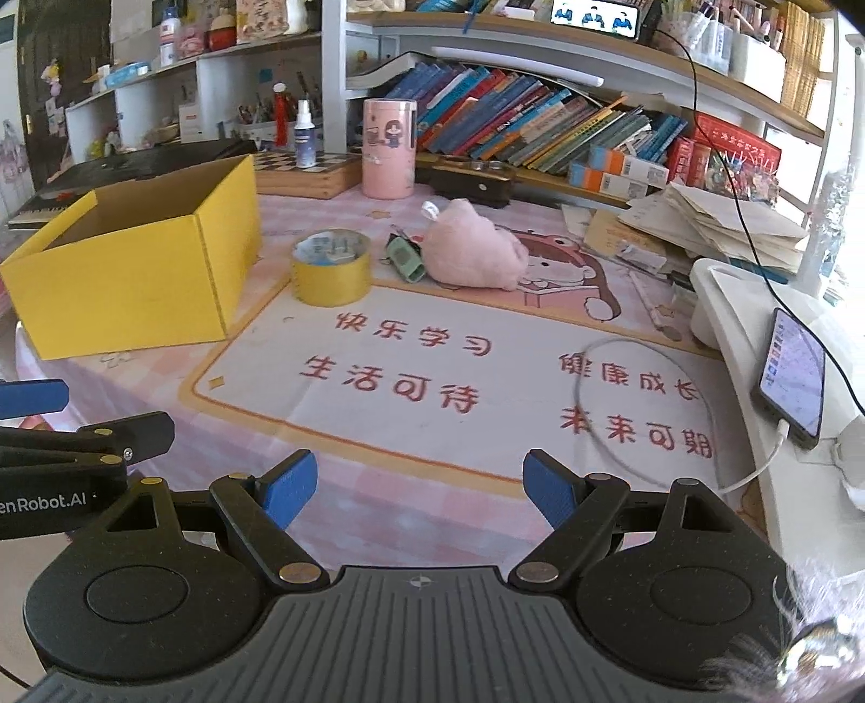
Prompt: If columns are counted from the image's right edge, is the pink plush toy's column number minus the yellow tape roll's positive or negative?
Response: negative

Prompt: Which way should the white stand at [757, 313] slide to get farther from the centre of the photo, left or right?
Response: right

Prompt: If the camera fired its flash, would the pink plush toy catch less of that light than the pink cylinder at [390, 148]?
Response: no

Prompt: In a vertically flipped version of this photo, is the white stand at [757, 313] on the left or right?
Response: right

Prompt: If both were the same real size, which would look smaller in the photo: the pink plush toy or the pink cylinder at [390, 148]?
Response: the pink cylinder

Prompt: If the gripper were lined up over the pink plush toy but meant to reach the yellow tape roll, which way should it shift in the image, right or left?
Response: left

